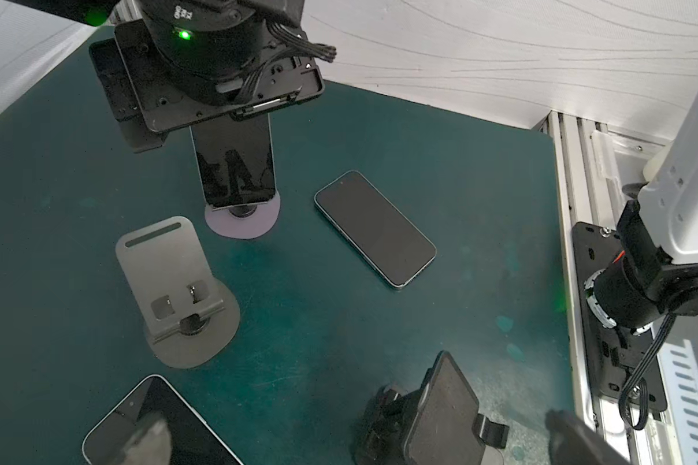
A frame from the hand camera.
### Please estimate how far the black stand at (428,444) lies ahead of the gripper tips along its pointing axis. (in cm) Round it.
9 centimeters

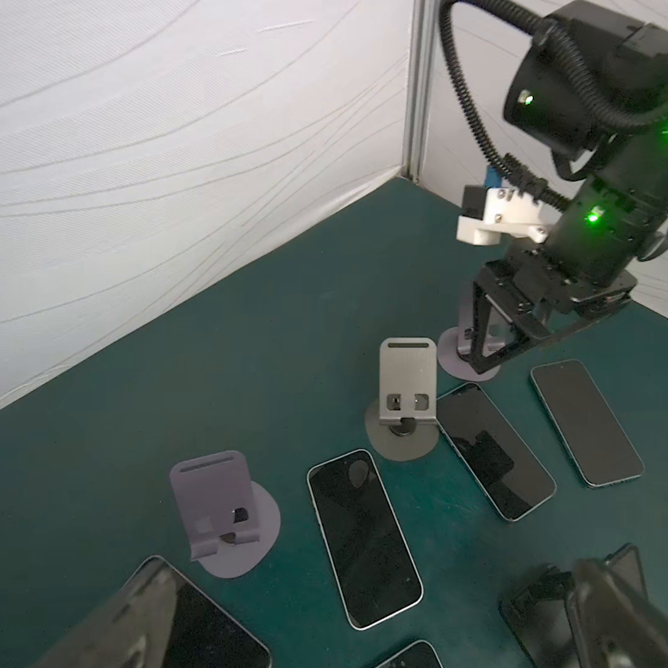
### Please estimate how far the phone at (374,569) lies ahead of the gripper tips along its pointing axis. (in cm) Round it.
19 centimeters

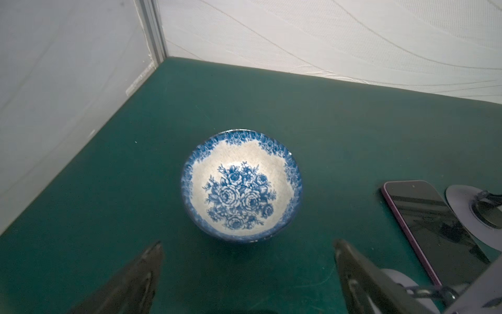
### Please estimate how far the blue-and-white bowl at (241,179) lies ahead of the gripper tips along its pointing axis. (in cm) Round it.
12 centimeters

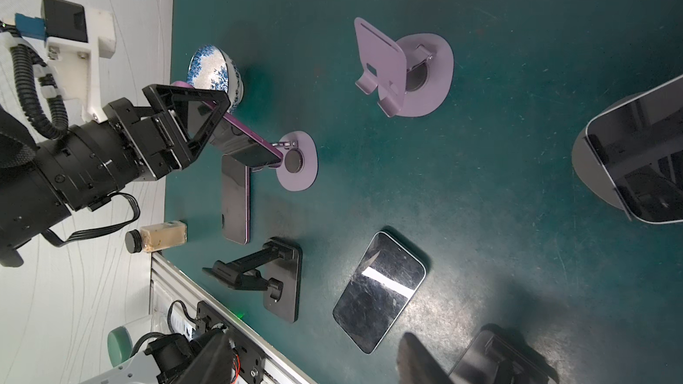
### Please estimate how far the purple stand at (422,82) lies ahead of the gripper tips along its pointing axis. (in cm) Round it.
28 centimeters

